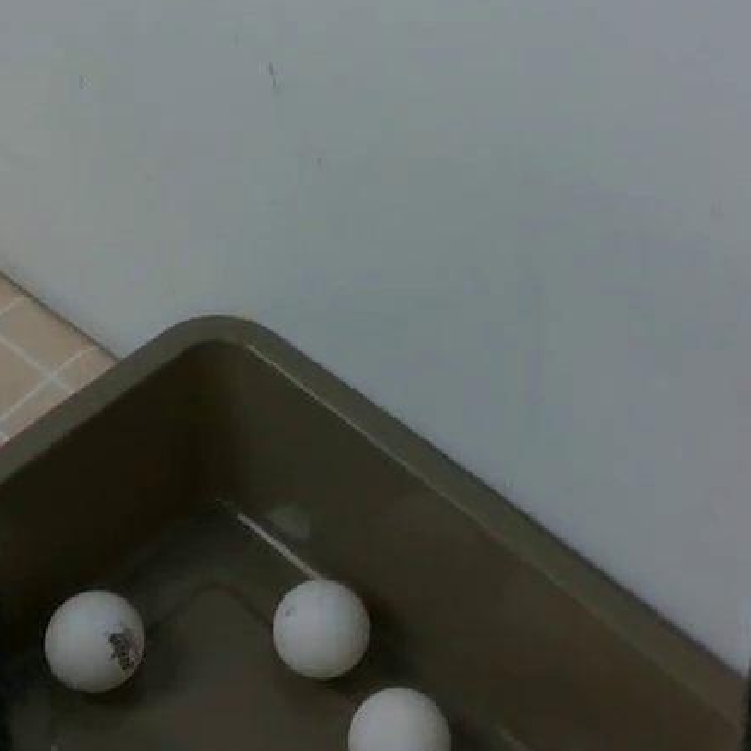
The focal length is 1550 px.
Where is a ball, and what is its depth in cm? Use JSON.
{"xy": [96, 631], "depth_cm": 61.6}
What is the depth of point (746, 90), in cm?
42.9
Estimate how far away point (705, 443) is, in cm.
52.6
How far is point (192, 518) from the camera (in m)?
0.697
